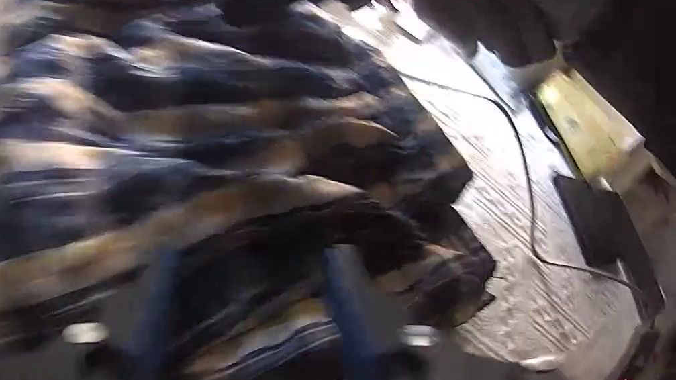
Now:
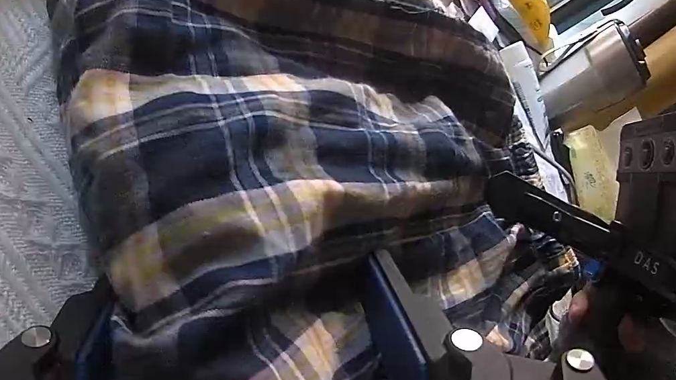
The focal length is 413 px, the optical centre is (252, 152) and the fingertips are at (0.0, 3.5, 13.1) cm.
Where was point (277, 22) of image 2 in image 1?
[112, 29]
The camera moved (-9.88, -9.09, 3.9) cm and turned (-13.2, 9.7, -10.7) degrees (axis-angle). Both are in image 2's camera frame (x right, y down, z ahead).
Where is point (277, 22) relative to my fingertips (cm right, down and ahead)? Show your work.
In image 1: (112, 29)
Lens distortion: too large to triangulate
Estimated depth ≈ 13.7 cm
Right of the camera ≈ 0.9 cm
Down from the camera ≈ -4.5 cm
Offset = (right, down, depth) - fingertips = (0.9, -4.5, 13.7) - (0.0, 3.5, 13.1) = (0.9, -8.0, 0.6) cm
Is that point where the fingertips would close? no
